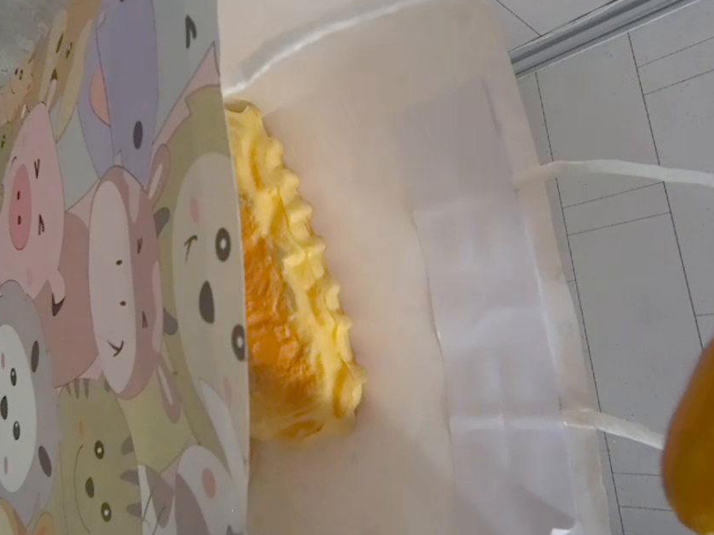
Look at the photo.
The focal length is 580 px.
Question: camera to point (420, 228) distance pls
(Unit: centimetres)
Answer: 23.9cm

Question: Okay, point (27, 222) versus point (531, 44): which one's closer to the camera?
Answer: point (27, 222)

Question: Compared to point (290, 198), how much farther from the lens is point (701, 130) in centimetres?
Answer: 57.3cm

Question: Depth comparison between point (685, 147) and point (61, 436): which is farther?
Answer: point (685, 147)

